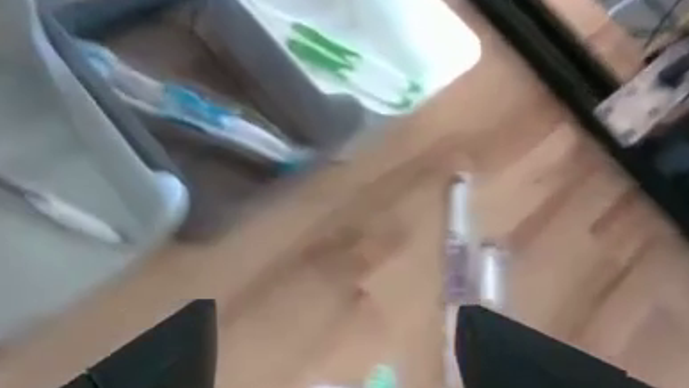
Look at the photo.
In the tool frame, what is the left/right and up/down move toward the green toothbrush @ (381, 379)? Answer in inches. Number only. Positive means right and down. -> [2.2, 7.3]
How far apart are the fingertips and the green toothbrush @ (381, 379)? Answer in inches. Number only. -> 12.4
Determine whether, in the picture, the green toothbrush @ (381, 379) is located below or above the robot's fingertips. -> below
